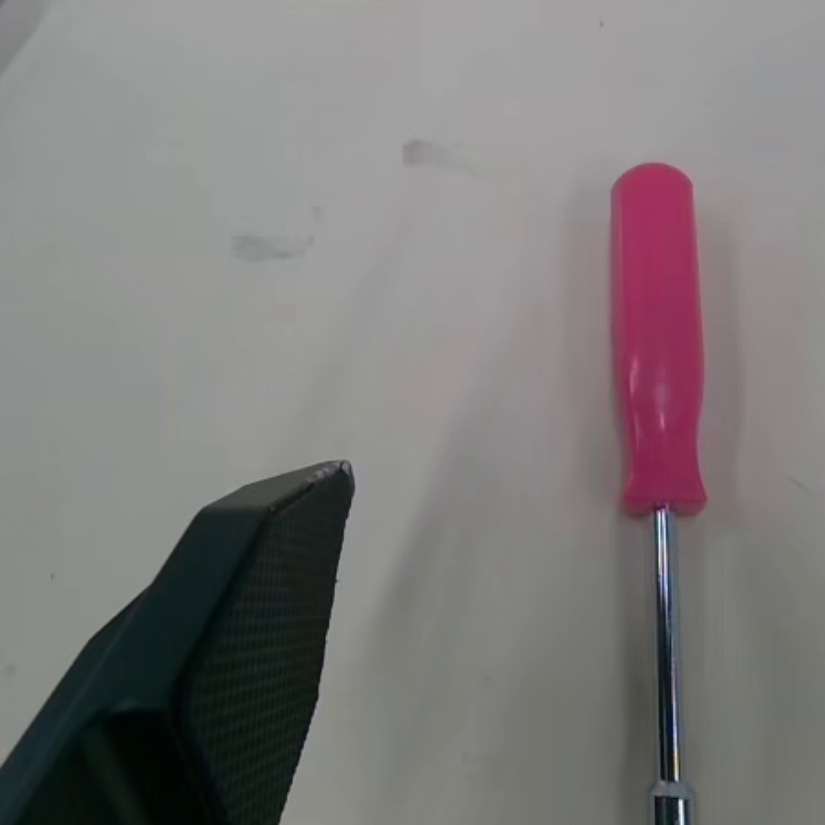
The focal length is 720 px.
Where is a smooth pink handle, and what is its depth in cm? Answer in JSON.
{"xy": [655, 247], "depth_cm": 16.1}
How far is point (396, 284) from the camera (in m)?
0.183
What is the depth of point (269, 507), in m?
0.075
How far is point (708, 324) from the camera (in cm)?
16.8
